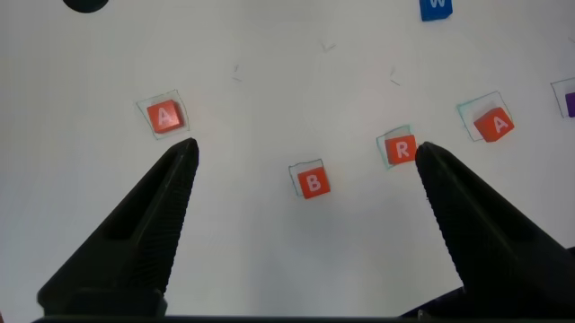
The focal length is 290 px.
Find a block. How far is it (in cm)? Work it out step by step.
Location: (494, 125)
Endpoints: (486, 113), (501, 136)
Size in the image = sqrt((501 - 486)**2 + (136 - 113)**2) = 27 px
Physical size ~ 3.1 cm
Depth = focal length * physical size / size in the image = 290 * 3.1 / 27 = 33.3 cm
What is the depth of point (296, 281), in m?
0.336
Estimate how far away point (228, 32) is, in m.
0.336
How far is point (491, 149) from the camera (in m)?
0.348
